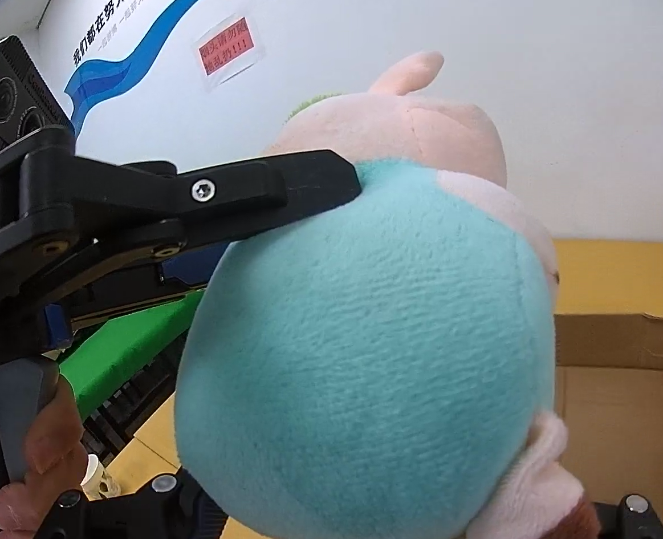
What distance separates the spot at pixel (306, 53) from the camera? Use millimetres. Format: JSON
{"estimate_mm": 910}
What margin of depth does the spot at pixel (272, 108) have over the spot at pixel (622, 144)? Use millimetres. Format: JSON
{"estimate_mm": 463}
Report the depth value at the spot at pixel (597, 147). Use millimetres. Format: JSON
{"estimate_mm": 642}
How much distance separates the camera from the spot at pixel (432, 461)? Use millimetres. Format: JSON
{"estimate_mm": 58}
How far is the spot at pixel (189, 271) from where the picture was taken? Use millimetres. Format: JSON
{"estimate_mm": 119}
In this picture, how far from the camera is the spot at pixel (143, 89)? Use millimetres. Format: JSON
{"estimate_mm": 1296}
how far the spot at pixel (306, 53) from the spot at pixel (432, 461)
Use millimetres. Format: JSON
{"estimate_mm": 1100}
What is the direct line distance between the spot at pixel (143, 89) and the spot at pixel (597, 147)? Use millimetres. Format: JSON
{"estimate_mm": 1719}
